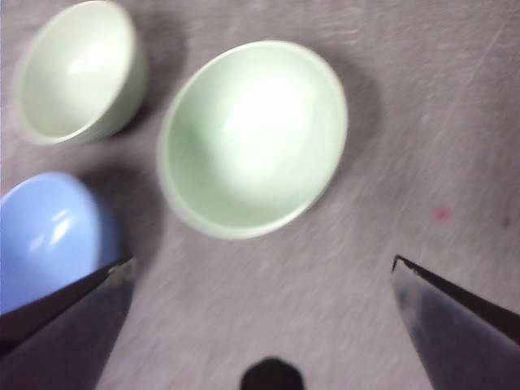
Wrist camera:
Operator: The blue bowl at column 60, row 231 sits on which side of the fingers, left or right?
(A) right
(B) left
Robot: (B) left
Operator: fingertips to the blue bowl, forward component along the tool axis only?
(A) 7.9 inches
(B) 3.7 inches
Robot: (A) 7.9 inches
